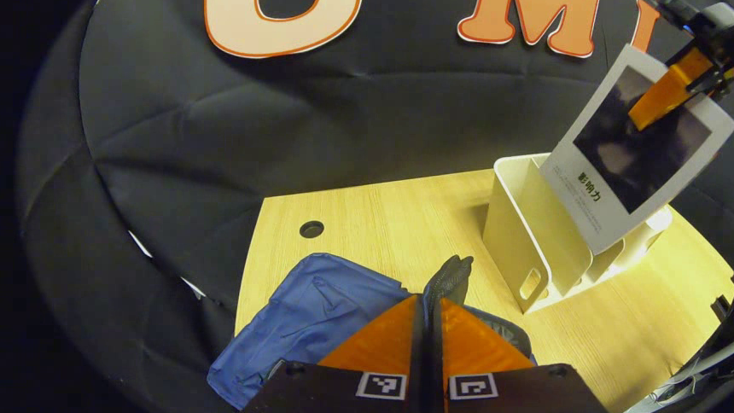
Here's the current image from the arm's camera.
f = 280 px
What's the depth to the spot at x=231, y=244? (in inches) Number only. 26.7
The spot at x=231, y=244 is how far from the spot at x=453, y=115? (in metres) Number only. 0.669
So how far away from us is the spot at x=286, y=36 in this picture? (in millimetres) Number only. 334
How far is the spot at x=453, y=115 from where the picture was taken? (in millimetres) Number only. 505
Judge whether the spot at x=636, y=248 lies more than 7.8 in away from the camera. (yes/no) yes
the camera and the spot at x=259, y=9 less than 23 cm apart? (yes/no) no
